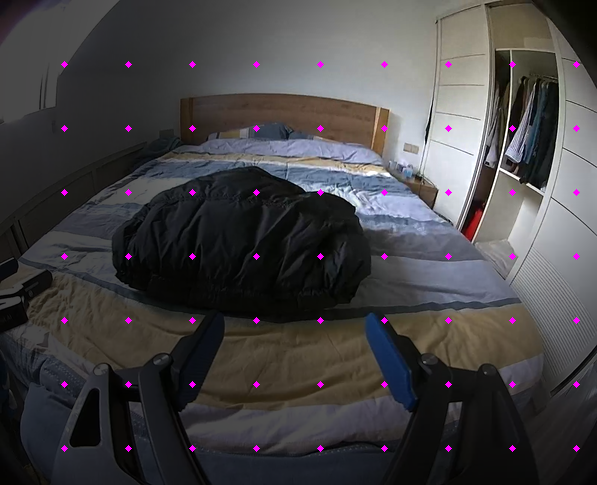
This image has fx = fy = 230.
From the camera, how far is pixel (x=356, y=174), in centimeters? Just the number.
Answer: 128.1
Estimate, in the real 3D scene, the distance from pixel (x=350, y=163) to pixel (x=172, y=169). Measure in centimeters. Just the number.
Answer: 120.6
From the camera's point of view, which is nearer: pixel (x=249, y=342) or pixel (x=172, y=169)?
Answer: pixel (x=249, y=342)
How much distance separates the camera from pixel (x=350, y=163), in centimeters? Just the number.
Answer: 153.5
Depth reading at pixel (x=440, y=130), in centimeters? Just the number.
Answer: 160.8
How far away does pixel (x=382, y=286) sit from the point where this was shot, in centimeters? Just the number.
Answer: 47.2
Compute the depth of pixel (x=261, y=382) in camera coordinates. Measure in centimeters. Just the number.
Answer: 28.1
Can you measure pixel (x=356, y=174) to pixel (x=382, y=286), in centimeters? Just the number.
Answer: 99.1
